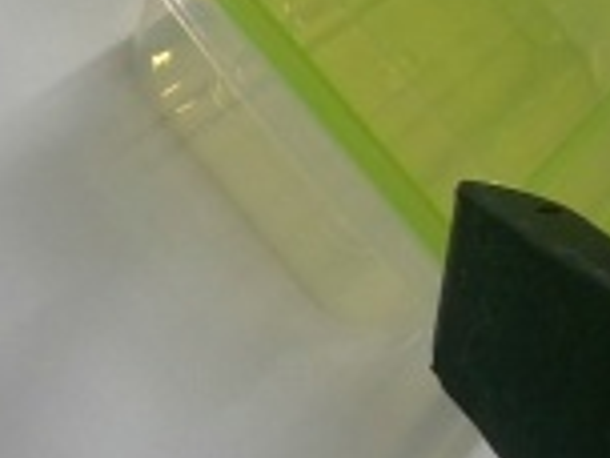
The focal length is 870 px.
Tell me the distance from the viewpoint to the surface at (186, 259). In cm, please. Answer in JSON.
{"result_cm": 17.3}
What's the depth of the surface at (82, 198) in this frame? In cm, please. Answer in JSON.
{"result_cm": 16.6}
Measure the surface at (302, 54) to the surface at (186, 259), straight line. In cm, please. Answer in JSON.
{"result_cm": 5.0}
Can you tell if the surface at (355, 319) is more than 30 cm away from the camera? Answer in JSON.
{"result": false}
